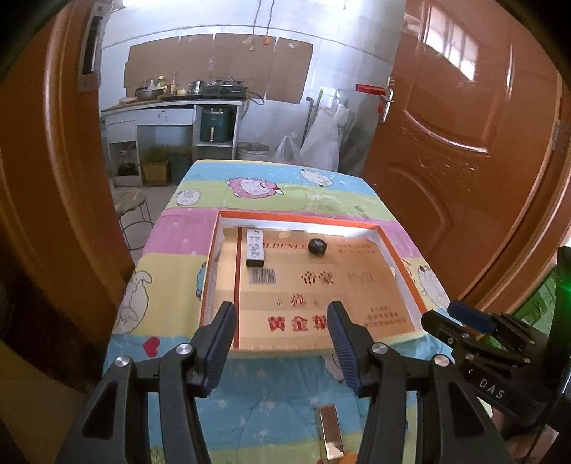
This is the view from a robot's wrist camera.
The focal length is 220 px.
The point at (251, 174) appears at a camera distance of 54 cm.
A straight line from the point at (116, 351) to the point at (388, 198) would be 103 cm long.
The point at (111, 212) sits 20 cm from the camera.
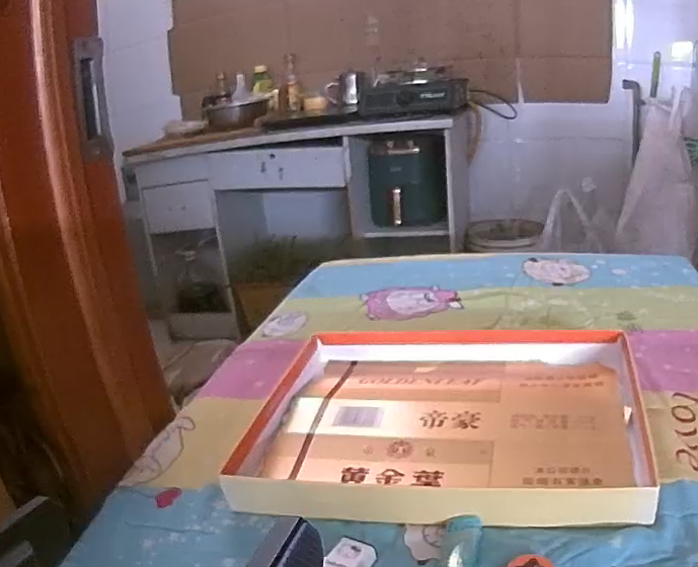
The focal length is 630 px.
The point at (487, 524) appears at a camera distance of 37 cm.
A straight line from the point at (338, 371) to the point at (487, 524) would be 26 cm long.
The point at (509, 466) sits 43 cm from the camera.
